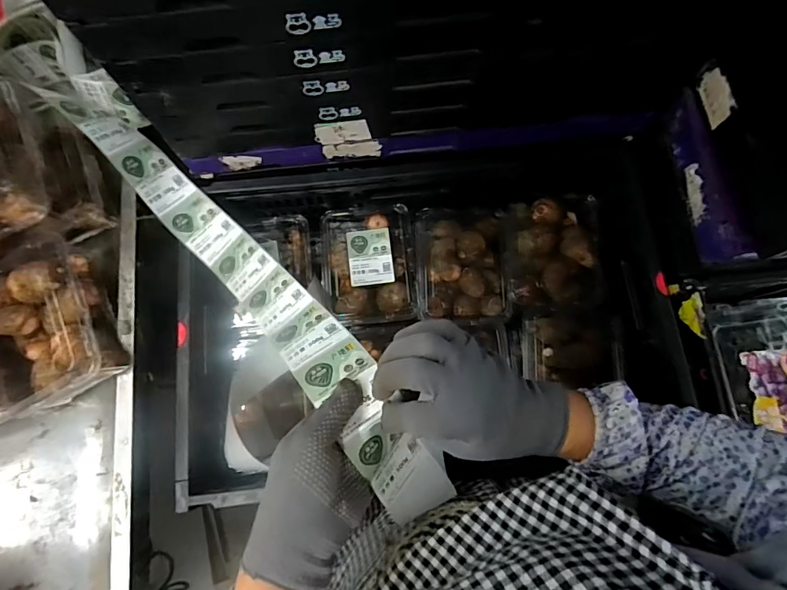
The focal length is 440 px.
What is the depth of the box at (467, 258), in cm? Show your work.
Edges: (460, 209), (460, 320)
Actual size ≈ 16.0 cm
Apparent size = 320 - 209 = 111 px
Distance from the camera = focal length × actual size / apparent size = 440 × 16.0 / 111 = 63.4 cm
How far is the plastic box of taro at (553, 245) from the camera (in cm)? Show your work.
Edges: (553, 197), (553, 309)
Actual size ≈ 16.4 cm
Apparent size = 309 - 197 = 112 px
Distance from the camera = focal length × actual size / apparent size = 440 × 16.4 / 112 = 64.4 cm
